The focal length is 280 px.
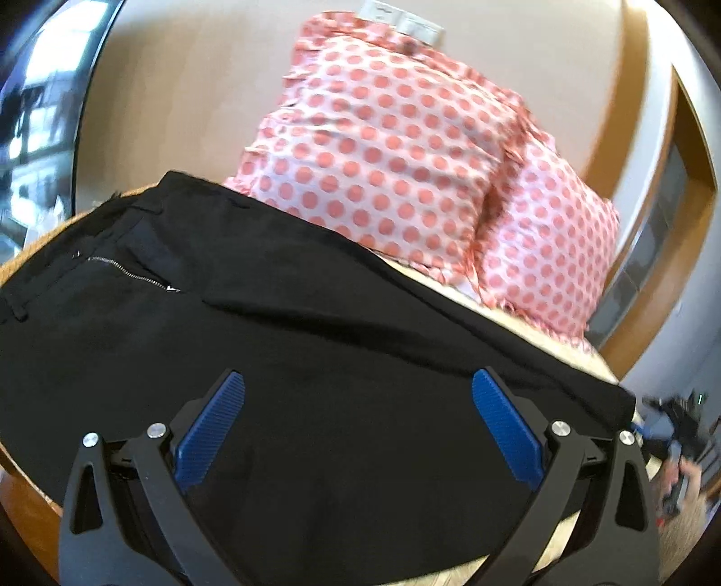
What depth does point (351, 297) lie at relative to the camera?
0.281 meters

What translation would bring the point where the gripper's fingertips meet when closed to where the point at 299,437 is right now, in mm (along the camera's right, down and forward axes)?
(-38, 56, 26)

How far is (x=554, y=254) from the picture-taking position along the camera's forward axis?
1.556 ft

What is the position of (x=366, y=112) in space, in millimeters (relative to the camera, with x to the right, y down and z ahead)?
(11, -310, 397)

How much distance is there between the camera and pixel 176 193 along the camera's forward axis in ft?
1.068

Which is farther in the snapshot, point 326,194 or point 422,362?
point 326,194

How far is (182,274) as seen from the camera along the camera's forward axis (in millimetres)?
221

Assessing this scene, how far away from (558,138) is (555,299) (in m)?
0.414

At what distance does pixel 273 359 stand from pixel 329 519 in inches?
4.77

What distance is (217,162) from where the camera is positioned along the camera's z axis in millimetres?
517

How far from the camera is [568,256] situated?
1.552 ft

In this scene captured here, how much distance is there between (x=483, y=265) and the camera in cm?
54.5

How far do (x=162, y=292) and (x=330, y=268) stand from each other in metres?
0.190

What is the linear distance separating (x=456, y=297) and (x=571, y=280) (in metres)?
0.313

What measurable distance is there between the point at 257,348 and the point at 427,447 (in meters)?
0.152

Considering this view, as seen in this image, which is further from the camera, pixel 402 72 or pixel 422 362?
pixel 402 72

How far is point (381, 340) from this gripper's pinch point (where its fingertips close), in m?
0.130

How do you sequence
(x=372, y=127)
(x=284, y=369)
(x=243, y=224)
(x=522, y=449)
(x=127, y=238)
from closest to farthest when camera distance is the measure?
(x=522, y=449)
(x=284, y=369)
(x=127, y=238)
(x=243, y=224)
(x=372, y=127)

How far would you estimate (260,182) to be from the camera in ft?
1.420

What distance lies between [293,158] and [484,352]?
406mm

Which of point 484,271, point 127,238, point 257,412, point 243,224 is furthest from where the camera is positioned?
point 484,271

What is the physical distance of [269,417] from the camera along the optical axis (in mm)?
159

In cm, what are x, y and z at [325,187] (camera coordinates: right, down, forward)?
(-5.6, -17.5, 42.4)

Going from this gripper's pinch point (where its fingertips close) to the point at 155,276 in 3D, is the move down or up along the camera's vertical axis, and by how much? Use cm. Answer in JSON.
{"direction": "up", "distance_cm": 5.2}

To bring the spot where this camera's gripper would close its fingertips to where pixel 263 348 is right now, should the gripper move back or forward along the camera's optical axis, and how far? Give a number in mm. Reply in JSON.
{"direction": "forward", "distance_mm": 71}

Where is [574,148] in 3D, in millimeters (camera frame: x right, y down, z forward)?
(575, -390, 494)
